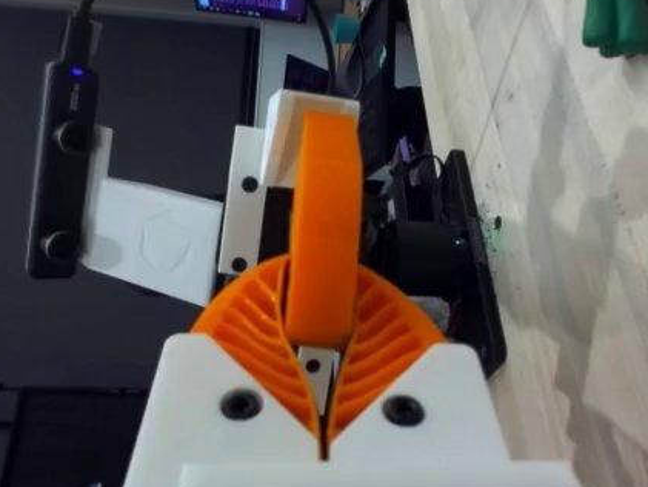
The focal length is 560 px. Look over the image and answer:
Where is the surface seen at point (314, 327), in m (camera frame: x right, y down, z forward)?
(-0.002, 0.020, 0.136)

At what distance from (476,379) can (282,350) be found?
4.5 cm

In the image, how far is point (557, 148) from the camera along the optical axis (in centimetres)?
34.0

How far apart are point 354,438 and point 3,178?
2155mm

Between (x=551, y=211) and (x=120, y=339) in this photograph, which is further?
(x=120, y=339)

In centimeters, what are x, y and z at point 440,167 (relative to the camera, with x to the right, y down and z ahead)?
(10.5, -6.9, 51.0)

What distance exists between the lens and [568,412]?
1.036 feet

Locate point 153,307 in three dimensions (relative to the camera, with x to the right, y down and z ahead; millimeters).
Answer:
(-599, 224, 1956)

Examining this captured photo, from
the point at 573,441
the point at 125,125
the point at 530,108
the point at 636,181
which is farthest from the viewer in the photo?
the point at 125,125

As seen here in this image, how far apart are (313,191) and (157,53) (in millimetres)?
2005

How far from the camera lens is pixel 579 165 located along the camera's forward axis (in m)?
0.32

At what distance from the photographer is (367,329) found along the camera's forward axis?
141 mm

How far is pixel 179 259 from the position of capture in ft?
0.97

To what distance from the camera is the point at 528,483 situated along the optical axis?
0.10m

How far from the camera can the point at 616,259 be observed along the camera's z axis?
0.925 feet

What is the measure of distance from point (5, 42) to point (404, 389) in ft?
7.57

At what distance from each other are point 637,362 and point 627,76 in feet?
0.45

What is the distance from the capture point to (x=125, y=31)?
193.9 cm

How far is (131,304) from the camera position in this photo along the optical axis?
1948mm

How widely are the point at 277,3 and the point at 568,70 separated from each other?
1121mm

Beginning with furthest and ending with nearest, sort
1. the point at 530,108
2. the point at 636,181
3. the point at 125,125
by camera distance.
1. the point at 125,125
2. the point at 530,108
3. the point at 636,181

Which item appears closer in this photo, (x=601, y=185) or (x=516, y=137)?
(x=601, y=185)

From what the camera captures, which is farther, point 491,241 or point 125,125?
point 125,125
